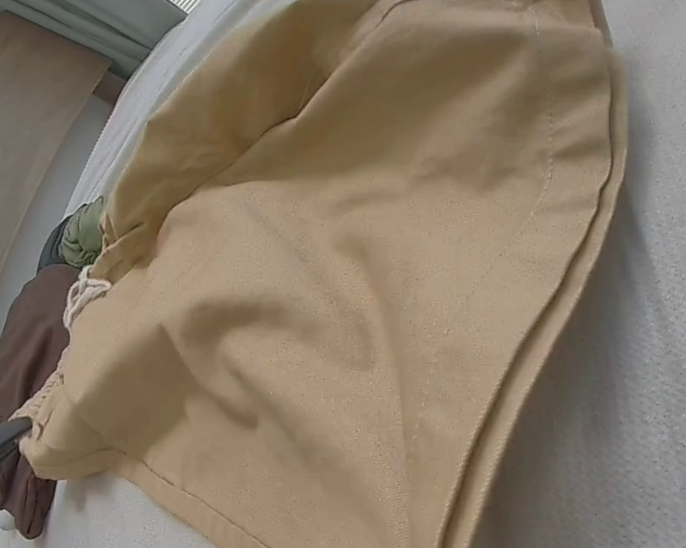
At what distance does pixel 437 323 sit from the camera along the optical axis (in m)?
0.118

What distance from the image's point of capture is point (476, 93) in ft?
0.475

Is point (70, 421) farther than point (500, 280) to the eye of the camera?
Yes

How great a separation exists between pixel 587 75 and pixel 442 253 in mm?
71

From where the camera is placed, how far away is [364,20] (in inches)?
7.46

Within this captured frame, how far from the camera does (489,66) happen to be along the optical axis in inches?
5.56

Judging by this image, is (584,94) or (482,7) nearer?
(584,94)

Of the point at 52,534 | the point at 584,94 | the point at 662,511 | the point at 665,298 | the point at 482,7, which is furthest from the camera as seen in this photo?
the point at 52,534

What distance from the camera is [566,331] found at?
0.107 metres

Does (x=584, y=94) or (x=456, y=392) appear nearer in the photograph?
(x=456, y=392)

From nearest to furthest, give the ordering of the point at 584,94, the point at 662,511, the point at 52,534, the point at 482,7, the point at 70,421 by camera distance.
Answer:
1. the point at 662,511
2. the point at 584,94
3. the point at 482,7
4. the point at 70,421
5. the point at 52,534

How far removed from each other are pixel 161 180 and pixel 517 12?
20.2 centimetres

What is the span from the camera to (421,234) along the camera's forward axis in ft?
0.472

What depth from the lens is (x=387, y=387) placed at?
128 mm

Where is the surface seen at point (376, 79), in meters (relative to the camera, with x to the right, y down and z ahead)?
(0.010, -0.072, 0.167)

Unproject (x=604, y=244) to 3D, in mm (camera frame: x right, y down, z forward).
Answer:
(68, -11, 109)

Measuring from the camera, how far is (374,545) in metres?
0.108

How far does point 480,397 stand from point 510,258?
0.137 ft

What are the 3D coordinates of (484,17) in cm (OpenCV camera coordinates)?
(4.3, -8.8, 14.3)

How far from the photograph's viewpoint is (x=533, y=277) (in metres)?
0.105

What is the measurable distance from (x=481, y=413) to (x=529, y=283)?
36 mm

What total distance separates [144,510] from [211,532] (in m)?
0.089

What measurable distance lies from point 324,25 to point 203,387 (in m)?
0.164
